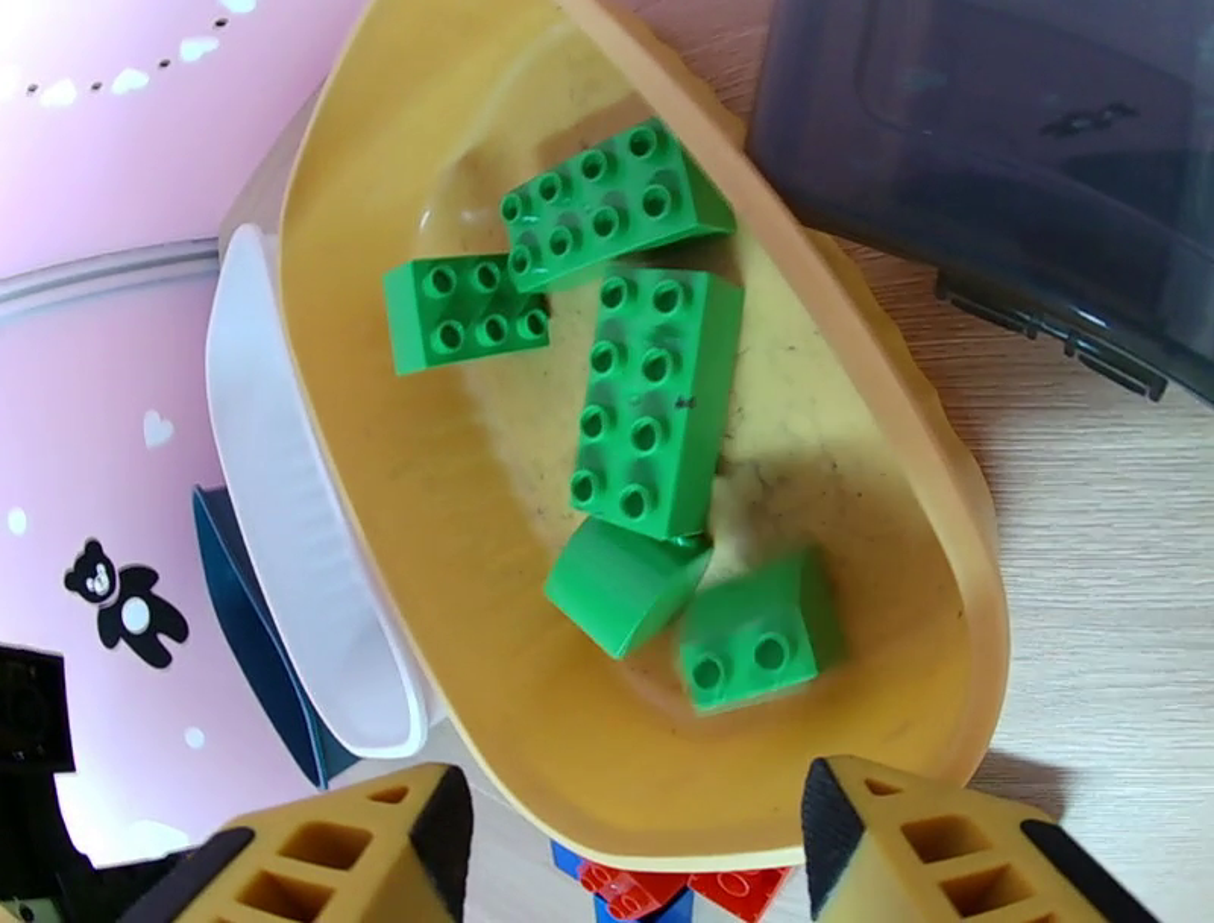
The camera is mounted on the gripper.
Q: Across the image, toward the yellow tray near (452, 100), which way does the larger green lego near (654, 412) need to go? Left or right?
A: left
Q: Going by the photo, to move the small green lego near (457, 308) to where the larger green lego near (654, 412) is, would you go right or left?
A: right
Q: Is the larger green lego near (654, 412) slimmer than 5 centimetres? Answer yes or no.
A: yes
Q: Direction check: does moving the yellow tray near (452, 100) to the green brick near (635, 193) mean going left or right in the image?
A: right
